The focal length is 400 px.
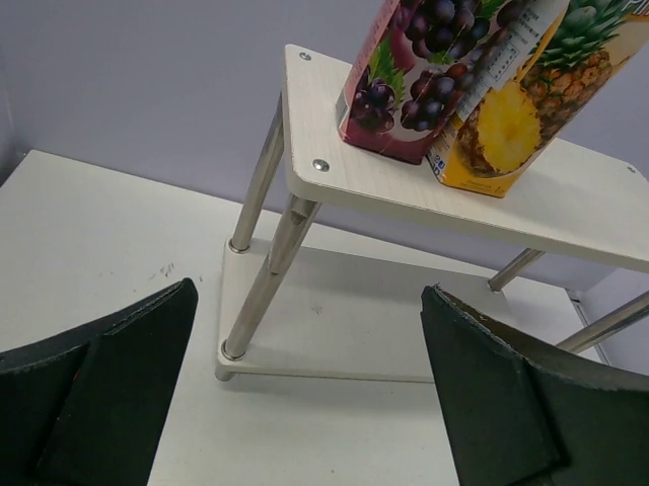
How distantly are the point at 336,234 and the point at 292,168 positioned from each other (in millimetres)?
491

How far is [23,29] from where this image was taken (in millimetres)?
495

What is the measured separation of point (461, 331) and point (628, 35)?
0.769 ft

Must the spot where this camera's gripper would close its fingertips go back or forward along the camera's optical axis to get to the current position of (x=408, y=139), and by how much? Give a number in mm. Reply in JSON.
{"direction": "forward", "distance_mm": 143}

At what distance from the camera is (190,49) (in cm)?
51.5

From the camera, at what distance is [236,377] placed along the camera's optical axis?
50.9cm

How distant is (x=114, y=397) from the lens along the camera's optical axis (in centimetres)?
9.3

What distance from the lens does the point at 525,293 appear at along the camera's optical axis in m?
0.854

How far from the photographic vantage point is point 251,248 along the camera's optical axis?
567 millimetres

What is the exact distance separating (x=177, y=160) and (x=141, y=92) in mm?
118

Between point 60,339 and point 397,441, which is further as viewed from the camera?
point 397,441

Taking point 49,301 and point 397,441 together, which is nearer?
point 49,301

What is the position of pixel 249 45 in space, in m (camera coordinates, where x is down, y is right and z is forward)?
(-0.262, -0.095, 0.515)

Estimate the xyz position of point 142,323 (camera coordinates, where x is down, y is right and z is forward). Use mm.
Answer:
(21, -49, 107)

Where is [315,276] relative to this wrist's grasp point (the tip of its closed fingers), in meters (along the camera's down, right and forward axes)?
(0.028, -0.004, 0.429)

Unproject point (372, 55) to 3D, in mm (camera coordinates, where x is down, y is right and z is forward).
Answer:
(-126, 33, 260)

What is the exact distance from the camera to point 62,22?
1.608 feet

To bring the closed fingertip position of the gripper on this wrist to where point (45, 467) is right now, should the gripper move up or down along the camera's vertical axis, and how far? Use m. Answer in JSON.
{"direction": "down", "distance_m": 0.024}

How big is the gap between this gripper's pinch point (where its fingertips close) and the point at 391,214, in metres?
0.149

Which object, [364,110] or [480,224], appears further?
[480,224]

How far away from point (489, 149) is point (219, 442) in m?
0.417

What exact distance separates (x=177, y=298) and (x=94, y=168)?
613mm

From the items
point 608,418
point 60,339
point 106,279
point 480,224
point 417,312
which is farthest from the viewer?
point 417,312

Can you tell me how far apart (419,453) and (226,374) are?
0.924ft

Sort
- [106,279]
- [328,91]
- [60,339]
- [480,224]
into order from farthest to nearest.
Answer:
1. [106,279]
2. [328,91]
3. [480,224]
4. [60,339]

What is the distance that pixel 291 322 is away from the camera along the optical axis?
0.515 m

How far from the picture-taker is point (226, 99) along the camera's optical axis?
22.50 inches
